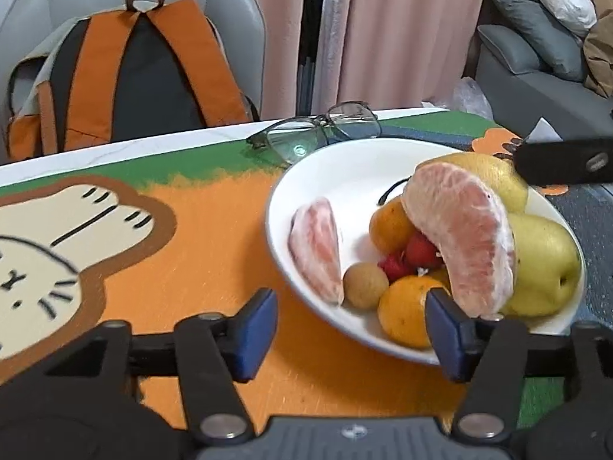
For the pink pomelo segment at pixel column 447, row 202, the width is 4.0 cm.
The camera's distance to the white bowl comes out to 31.8 cm.
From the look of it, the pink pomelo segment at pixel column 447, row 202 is 23.1 cm from the camera.
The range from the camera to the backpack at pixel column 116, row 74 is 52.5 cm.
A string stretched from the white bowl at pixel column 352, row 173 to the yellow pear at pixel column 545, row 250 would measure 15.1 cm.
